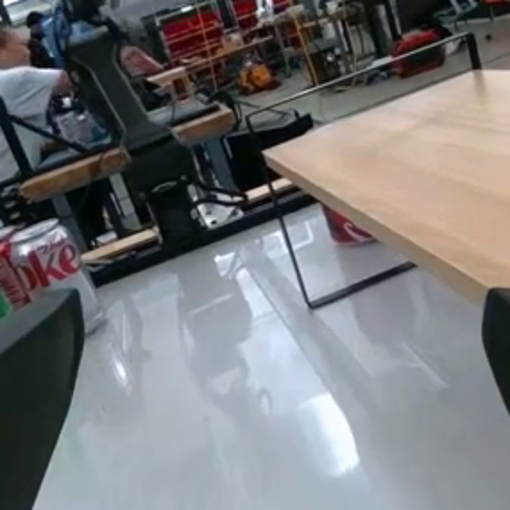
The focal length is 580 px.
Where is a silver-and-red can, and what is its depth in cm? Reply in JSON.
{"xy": [45, 249], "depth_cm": 60.1}
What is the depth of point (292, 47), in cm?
453.2
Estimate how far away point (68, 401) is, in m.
0.099
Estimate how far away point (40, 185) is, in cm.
200.2
